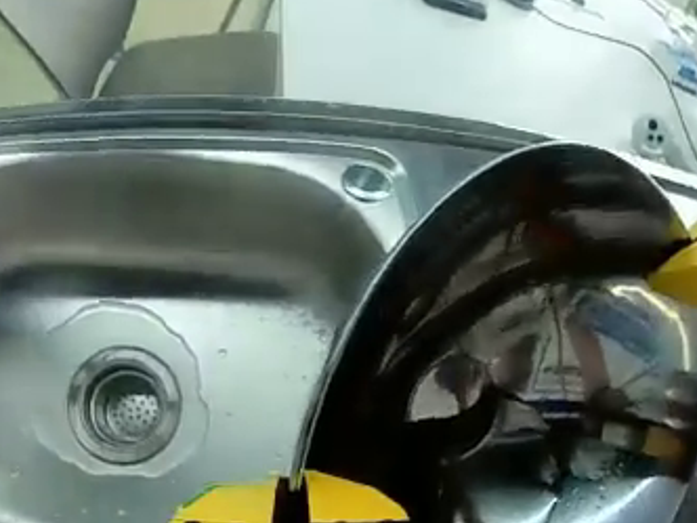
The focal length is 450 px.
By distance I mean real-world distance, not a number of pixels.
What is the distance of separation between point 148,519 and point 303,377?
187 millimetres

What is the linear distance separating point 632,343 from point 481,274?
0.074 metres

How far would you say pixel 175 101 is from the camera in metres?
0.326

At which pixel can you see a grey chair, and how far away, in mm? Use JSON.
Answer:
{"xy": [99, 7], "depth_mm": 673}

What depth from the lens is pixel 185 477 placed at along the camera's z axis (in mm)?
323

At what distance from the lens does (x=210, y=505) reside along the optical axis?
8.3cm

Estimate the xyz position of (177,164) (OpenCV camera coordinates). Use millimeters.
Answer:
(-128, -75, 315)

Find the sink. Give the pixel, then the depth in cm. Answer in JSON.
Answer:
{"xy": [15, 280], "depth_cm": 34.8}

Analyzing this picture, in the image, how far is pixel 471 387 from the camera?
15.8 centimetres

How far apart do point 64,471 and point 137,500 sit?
0.073 m

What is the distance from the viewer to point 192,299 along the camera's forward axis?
399 millimetres

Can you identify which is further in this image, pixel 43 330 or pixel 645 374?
pixel 43 330

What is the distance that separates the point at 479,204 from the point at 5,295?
434 mm

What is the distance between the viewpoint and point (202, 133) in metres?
0.326

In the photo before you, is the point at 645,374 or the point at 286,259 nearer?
the point at 645,374

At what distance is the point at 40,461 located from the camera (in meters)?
0.292

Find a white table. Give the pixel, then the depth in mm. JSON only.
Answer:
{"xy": [477, 28], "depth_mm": 583}

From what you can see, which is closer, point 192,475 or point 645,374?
point 645,374

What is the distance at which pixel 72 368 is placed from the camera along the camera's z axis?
345mm

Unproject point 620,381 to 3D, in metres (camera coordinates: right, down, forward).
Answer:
(0.112, 0.046, 0.151)
